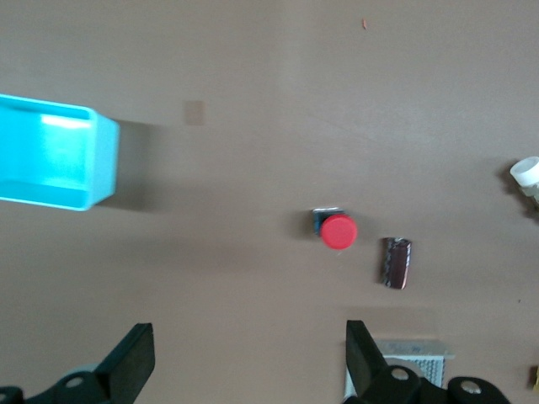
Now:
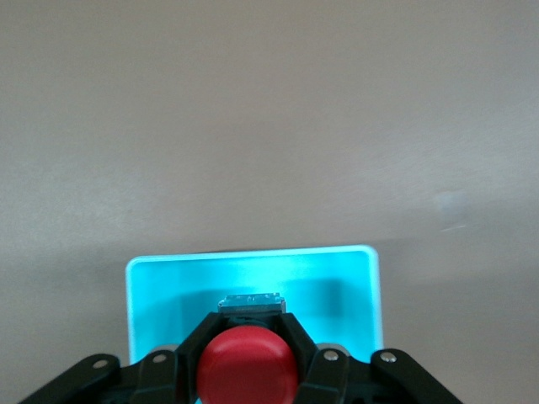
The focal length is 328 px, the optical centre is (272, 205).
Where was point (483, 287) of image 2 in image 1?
[202, 164]
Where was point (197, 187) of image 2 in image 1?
[30, 63]
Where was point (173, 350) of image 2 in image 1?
on the gripper
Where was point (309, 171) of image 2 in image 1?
[105, 68]
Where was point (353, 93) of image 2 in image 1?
[141, 20]
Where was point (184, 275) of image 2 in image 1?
[14, 118]
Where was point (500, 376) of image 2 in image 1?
[201, 218]
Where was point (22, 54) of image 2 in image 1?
out of view
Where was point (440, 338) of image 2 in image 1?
[170, 189]
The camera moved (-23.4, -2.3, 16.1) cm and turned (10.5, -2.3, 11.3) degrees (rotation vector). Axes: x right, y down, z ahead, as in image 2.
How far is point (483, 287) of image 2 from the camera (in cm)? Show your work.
Match in image 1: (202, 164)
Lens distortion: small
With the camera's turn undone = (202, 164) rotated by (-10.5, 2.3, -11.3) degrees = (215, 237)
Shift in x = 215 - 483 = -268 px
Pixels from centre = 215 - 272 = -57 px
Depth = (focal length × move right - pixels from centre × move ahead) / shift = (328 × (-23.4) - (-57) × 16.1) / (-268) = (-7675.2 - (-917.7)) / (-268) = -6757.5 / (-268) = 25.2 cm
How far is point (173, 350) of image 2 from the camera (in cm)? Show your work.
Match in image 1: it moves with the camera, so can't triangulate
Estimated depth ≈ 12.1 cm
